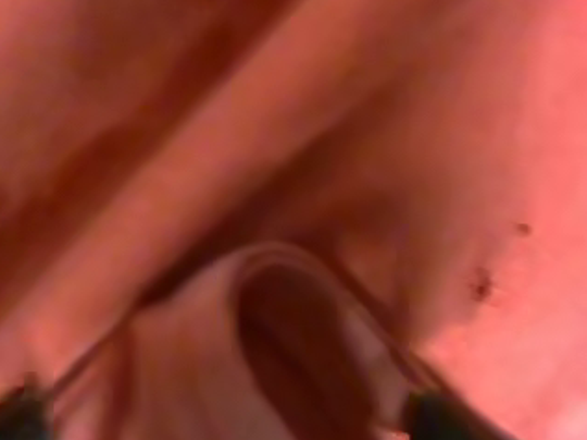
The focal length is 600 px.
If I'm looking through this camera, how far away is the spot at pixel <356, 350>, in cm? Answer in JSON.
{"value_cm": 9.7}
The spot at pixel <454, 339> is how far from the camera, in cm? Answer in JSON.
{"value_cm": 10.8}
Depth to the spot at pixel <328, 21>, please. Report lengths in cm. Answer in JSON.
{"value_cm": 8.9}
Please compute the straight-line distance between the spot at pixel <328, 21> and the spot at pixel <384, 204>. Report lengths in cm. Answer in JSON.
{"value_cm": 2.9}
what is distance between the spot at pixel <162, 274> and the spot at pixel <454, 339>
Report lengths in cm. Answer in JSON.
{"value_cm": 5.2}
